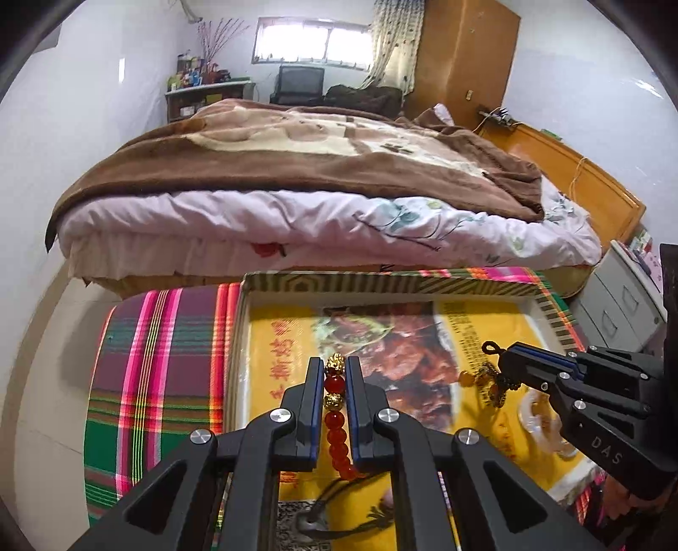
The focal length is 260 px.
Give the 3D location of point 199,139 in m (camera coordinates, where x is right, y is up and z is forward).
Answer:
(-0.361, 0.416, 0.526)

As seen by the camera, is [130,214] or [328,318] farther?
[130,214]

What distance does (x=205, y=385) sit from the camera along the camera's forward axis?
16.0cm

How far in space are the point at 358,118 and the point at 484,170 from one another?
0.85m

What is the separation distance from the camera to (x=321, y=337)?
0.658 ft

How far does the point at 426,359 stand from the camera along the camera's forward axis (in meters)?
0.20

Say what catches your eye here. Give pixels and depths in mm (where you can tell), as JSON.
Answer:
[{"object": "shallow box", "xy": [382, 282], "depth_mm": 218}, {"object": "plaid cloth", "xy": [156, 364], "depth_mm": 161}, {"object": "red bead bracelet", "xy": [337, 424]}, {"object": "bed", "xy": [318, 177], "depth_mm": 510}]

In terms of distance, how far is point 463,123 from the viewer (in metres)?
1.52

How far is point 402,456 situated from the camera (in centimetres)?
6.1

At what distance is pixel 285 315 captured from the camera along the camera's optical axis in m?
0.21

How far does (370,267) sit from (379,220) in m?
0.09

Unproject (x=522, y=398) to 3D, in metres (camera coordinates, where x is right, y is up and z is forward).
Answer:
(0.164, -0.090, 0.173)

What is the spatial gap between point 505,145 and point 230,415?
7.093 feet

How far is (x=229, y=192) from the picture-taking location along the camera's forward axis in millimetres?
432

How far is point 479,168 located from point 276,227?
3.593 feet

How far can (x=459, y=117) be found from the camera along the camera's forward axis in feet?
4.88

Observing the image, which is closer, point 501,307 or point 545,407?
point 545,407

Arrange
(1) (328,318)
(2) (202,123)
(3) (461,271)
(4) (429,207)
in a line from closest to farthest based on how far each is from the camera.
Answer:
1. (1) (328,318)
2. (3) (461,271)
3. (4) (429,207)
4. (2) (202,123)
